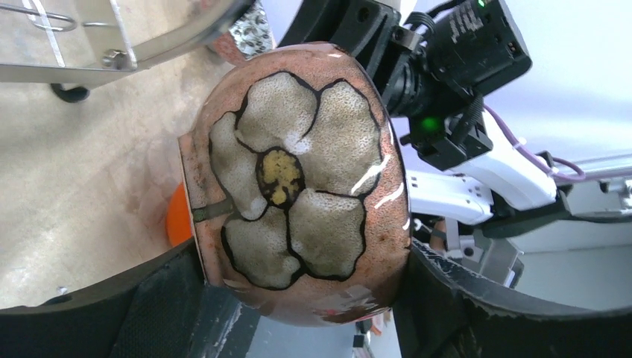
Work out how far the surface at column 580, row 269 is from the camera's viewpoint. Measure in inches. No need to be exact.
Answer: That's 111 inches.
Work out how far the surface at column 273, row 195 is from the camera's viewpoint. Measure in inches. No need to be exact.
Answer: That's 4 inches.
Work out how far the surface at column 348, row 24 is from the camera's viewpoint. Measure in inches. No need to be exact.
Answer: That's 7 inches.
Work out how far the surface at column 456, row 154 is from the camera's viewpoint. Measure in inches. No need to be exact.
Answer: That's 12 inches.
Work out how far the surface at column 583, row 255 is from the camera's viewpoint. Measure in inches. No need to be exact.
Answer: That's 114 inches.
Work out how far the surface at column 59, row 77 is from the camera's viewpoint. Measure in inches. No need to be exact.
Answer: That's 7 inches.
